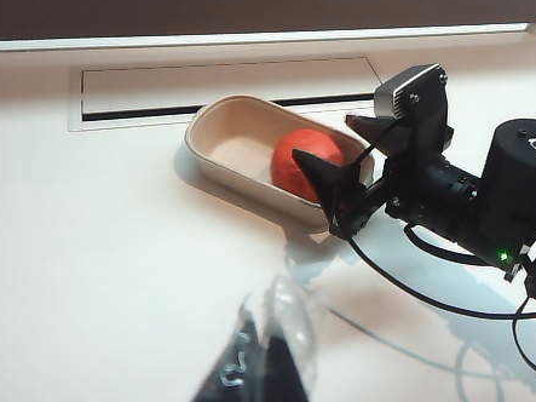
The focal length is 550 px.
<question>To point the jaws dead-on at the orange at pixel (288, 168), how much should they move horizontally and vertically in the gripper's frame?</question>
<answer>Left 1.8 cm / down 21.4 cm.</answer>
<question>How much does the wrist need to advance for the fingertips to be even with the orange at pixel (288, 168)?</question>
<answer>Roughly 37.4 cm.</answer>
